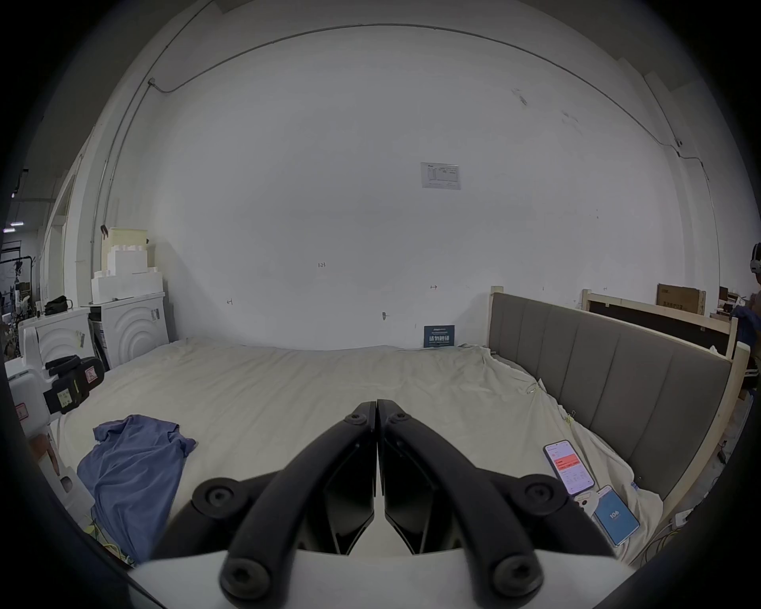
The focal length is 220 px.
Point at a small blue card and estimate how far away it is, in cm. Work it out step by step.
Pixel: (437, 335)
Edge pixels: (424, 336), (454, 335)
Apparent size = √((454 − 424)² + (336 − 335)²) = 30 px
Actual size ≈ 17.5 cm
Depth = focal length × actual size ÷ apparent size = 220 × 17.5 ÷ 30 = 128.3 cm
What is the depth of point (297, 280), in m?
1.207
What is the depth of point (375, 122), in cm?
105.9
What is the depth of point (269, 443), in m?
0.454
